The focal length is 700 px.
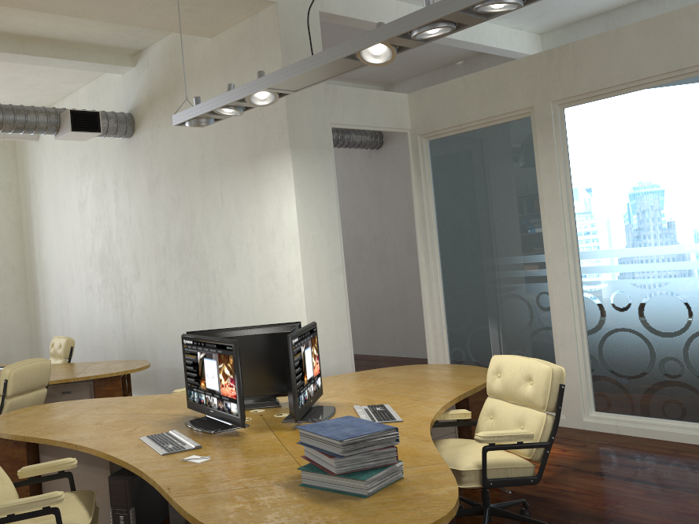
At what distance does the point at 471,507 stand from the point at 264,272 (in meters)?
3.19

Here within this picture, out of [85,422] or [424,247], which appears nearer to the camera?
[85,422]

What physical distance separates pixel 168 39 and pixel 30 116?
5.92ft

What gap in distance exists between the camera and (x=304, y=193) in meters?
6.55

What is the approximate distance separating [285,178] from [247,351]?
7.36 ft

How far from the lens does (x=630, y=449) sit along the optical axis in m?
6.04

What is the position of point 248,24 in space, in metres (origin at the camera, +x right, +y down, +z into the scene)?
(-0.98, -2.33, 6.75)

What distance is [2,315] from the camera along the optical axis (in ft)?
35.7

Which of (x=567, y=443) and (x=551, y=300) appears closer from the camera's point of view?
(x=567, y=443)

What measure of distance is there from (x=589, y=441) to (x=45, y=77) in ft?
24.6

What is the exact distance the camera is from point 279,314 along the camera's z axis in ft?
22.0

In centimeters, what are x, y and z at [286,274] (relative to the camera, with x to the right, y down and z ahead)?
(-60, 12, 661)

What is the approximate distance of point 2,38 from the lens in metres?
7.05

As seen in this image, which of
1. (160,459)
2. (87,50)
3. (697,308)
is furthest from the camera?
(87,50)

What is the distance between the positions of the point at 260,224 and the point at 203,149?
48.9 inches

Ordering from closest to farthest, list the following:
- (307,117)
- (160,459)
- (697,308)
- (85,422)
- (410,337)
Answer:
(160,459), (85,422), (697,308), (307,117), (410,337)

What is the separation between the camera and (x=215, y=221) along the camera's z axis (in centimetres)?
733

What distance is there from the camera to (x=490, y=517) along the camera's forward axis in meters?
4.36

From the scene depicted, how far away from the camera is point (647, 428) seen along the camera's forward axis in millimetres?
6353

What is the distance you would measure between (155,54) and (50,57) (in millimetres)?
1209

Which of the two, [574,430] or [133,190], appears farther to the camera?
[133,190]

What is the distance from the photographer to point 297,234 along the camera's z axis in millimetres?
6466

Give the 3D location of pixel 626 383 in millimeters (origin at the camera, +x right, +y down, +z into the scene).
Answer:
(2316, 1035, 6520)
